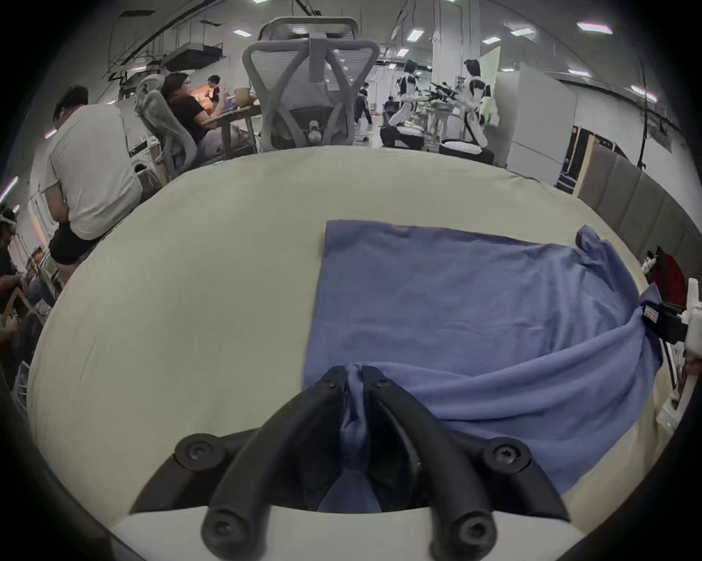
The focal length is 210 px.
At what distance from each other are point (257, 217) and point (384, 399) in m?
0.29

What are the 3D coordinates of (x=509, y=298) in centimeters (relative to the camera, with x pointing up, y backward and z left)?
(-1.8, -16.8, -15.6)

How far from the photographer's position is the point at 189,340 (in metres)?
0.14

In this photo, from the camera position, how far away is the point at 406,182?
0.37m

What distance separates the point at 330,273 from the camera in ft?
0.64

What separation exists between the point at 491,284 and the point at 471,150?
2665 millimetres

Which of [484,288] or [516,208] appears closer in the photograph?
[484,288]

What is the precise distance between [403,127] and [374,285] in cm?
351.9

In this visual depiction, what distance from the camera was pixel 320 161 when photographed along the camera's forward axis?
0.49 meters

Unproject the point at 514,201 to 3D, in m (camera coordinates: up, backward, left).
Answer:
(0.185, -0.361, -0.375)

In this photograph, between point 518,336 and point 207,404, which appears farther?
point 518,336

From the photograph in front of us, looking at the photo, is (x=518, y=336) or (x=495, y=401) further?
(x=518, y=336)

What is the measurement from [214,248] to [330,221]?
0.16 m

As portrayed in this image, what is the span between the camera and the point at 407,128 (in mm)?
2604

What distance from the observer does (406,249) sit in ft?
0.70

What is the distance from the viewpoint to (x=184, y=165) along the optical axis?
775 millimetres

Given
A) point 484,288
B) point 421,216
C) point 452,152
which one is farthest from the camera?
point 452,152

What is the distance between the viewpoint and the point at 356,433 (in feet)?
0.26

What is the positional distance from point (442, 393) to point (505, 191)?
0.52 metres

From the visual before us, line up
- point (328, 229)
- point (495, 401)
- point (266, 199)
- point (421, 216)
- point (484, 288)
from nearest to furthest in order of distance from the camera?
point (495, 401)
point (484, 288)
point (328, 229)
point (421, 216)
point (266, 199)

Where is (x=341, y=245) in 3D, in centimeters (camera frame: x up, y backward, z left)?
(3.8, -21.8, 1.1)

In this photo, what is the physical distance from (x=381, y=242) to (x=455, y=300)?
9.9cm

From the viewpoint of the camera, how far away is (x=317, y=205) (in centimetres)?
29.7
